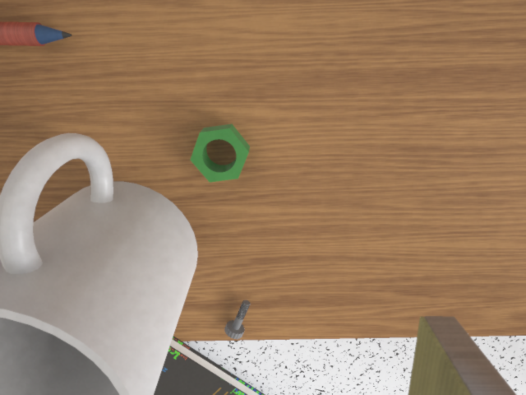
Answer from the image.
The mug right of the gripper? Reply YES or NO. -> NO
If the hand keeps moving straight where it points, how far until the fingertips are level with the mug? Roughly is fine. -> 5 cm
How far are you from the bolt? Measure from the fingertips. Roughly is fine. -> 16 cm
